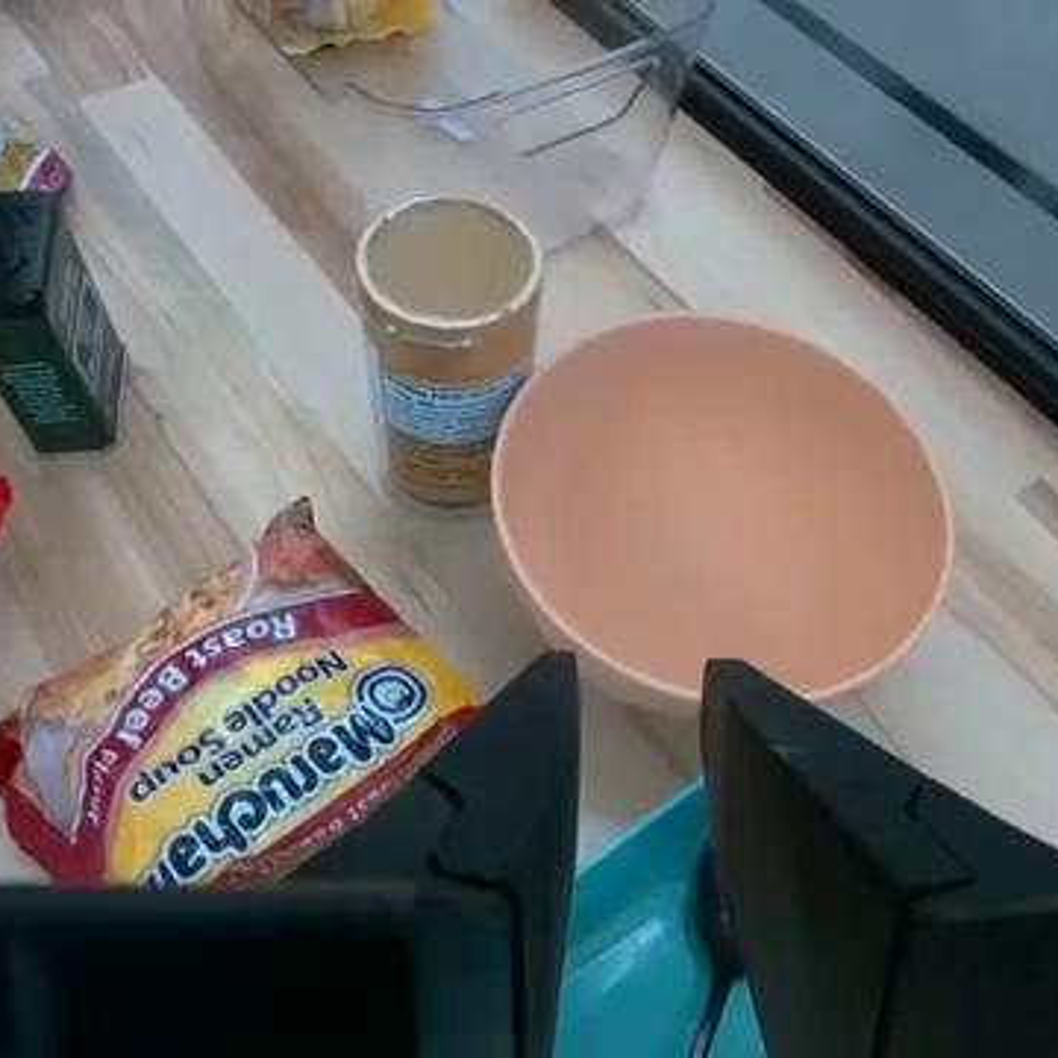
A vertical line starts at the photo's centre and slides sideways. To reach a side edge without ever crossing the dark green box located at (x=22, y=295), which way should it slide, right or left?
[A] left
[B] right
=> [B] right
If the left and right halves of the photo were swapped, would the dark green box located at (x=22, y=295) end up in the right half?
[A] yes
[B] no
=> [A] yes
Of the two upright gridlines in a rule-of-thirds overlay, which one, right or left, is closer to the orange bowl located at (x=721, y=498)?
[A] left
[B] right
=> [B] right
